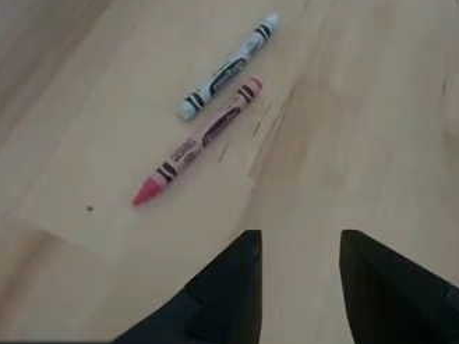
Prompt: With a dark bar growing down from the image's top, would the white crayon at (201,96) stay uncovered longer than the magenta crayon at (186,153)?
Options: no | yes
Response: no

Prompt: If you cropped rows off the top of the photo one at a time, which of the white crayon at (201,96) or the magenta crayon at (186,153) would disappear first?
Options: the magenta crayon | the white crayon
Response: the white crayon

Prompt: Splitting the photo into two halves along a vertical line through the gripper, is the magenta crayon at (186,153) found in the right or left part?
Options: left | right
Response: left

